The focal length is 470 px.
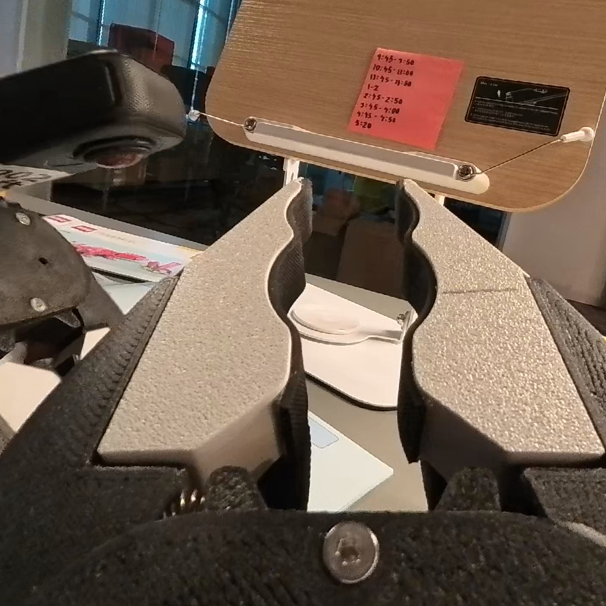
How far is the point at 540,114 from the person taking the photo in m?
0.314

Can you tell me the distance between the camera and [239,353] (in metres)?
0.082

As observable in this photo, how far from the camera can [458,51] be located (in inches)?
13.44

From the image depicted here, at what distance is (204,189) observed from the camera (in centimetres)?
458.4

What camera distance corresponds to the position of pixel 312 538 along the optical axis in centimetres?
5.7

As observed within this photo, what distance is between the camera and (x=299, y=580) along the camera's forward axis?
0.177 ft

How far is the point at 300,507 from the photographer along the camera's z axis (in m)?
0.234

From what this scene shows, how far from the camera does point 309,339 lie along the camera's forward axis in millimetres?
406

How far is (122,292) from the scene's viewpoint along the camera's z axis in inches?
16.05
